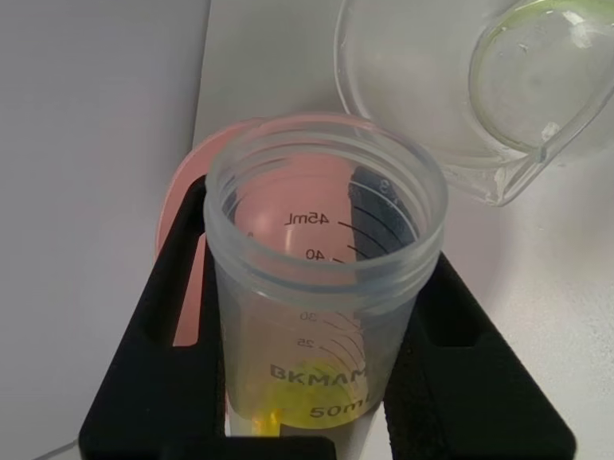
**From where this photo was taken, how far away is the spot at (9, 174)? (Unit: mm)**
260 millimeters

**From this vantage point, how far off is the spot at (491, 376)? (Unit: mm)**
77 millimeters

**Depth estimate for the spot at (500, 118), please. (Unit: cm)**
24.1 centimeters

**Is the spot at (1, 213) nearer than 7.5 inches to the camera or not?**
no

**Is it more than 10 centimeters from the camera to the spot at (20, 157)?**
yes

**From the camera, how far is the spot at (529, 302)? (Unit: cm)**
25.1 centimeters

